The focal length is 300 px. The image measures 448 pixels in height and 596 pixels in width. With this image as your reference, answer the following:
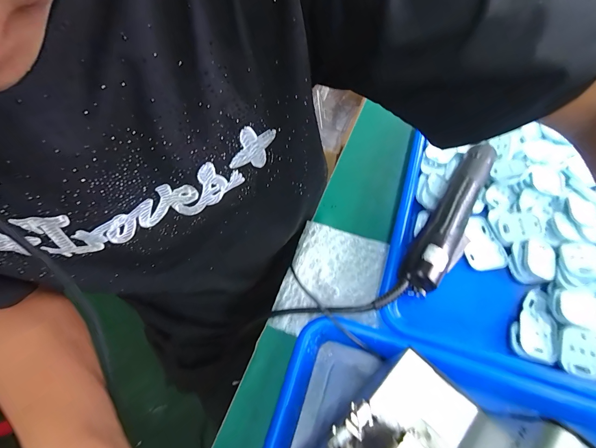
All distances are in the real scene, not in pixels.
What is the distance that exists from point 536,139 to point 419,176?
157 mm

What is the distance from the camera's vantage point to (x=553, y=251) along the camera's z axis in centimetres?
30.4

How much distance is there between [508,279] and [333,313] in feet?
0.611

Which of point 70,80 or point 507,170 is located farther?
point 507,170

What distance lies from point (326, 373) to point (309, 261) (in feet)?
0.363

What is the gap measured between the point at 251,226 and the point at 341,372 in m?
0.161

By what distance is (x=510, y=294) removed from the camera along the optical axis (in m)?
0.294

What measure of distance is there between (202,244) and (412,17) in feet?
0.799

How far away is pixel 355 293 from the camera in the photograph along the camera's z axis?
0.304 meters

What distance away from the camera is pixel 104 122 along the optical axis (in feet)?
0.518

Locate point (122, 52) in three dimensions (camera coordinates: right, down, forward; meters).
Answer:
(-0.084, -0.082, 0.143)

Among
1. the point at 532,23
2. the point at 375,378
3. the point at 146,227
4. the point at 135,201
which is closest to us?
the point at 532,23

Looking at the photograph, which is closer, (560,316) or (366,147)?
(560,316)

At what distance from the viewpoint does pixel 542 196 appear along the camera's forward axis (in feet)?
1.063

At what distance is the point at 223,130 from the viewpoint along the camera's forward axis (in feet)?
0.627

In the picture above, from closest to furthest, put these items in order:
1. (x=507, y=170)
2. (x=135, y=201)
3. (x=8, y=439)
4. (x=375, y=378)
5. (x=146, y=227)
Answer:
1. (x=135, y=201)
2. (x=146, y=227)
3. (x=375, y=378)
4. (x=507, y=170)
5. (x=8, y=439)

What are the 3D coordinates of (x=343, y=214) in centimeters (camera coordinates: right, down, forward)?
(5.5, -1.2, 36.2)

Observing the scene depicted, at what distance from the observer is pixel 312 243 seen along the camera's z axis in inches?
13.19

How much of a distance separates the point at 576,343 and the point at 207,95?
0.350m

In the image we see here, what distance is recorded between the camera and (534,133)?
1.227ft

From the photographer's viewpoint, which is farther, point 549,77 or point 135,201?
point 135,201

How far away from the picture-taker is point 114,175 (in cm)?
18.2

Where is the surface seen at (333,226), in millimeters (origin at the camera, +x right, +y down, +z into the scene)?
(42, 3, 348)
